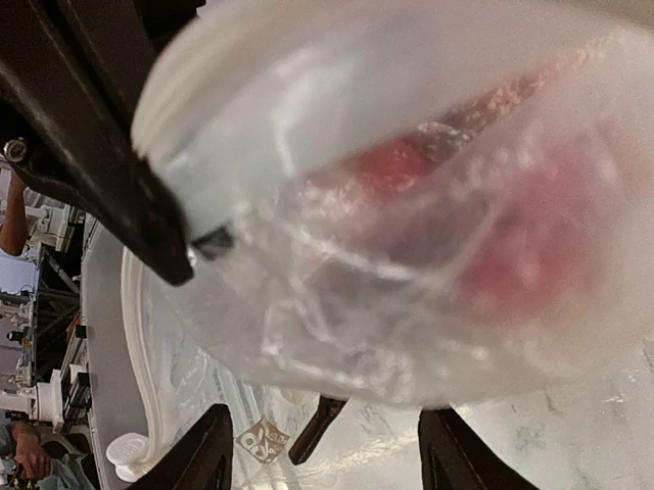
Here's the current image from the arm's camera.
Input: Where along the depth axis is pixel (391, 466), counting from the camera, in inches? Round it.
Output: 6 in.
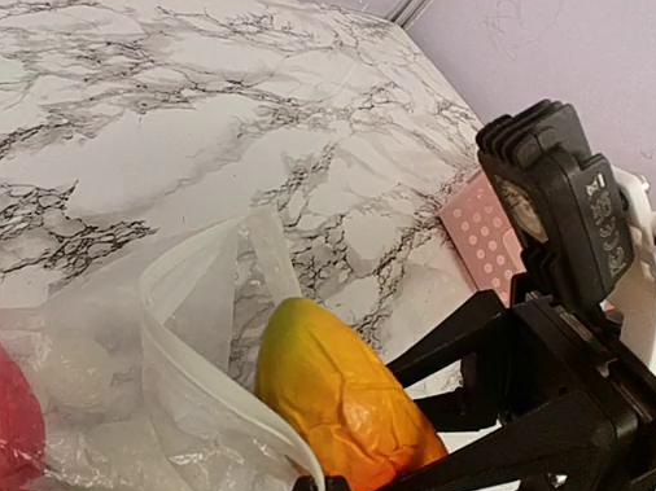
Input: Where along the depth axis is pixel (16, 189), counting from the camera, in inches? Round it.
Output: 8 in.
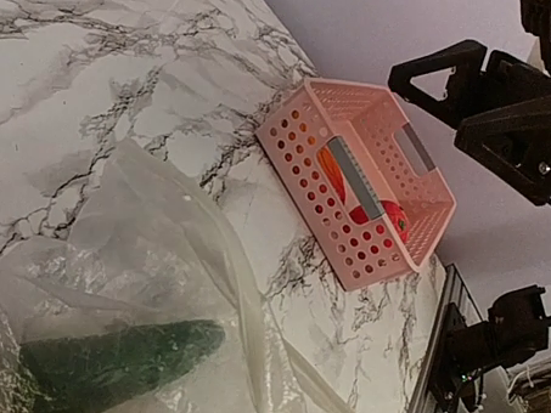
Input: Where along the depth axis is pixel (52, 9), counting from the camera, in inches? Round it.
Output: 12 in.
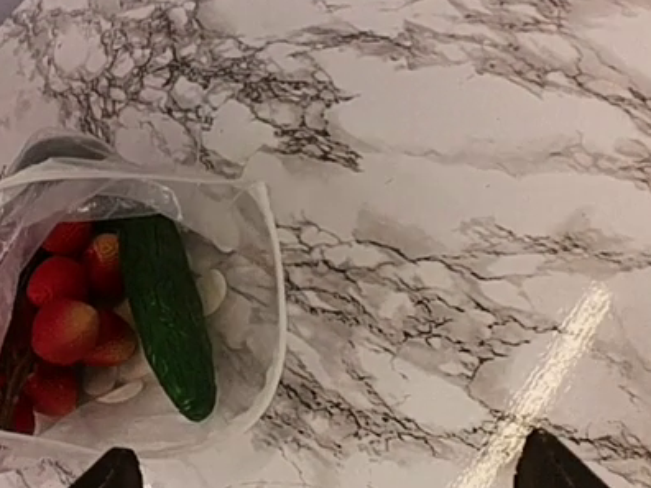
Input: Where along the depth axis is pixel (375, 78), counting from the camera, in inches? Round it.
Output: 14 in.
